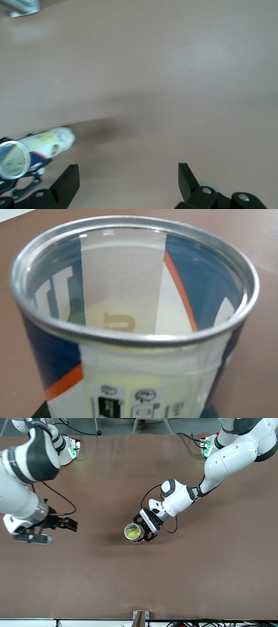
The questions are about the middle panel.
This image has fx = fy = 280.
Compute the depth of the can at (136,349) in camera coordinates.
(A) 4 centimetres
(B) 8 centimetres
(B) 8 centimetres
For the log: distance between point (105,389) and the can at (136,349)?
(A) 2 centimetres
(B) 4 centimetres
(A) 2 centimetres
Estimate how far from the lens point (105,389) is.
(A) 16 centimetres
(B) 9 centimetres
(B) 9 centimetres
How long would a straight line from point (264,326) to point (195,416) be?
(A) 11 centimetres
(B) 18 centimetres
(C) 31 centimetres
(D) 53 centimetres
(C) 31 centimetres
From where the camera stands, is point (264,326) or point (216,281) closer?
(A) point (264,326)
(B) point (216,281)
(B) point (216,281)
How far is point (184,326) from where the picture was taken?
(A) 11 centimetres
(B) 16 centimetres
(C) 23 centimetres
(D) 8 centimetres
(B) 16 centimetres
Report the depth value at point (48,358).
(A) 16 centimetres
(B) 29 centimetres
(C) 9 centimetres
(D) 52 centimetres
(C) 9 centimetres
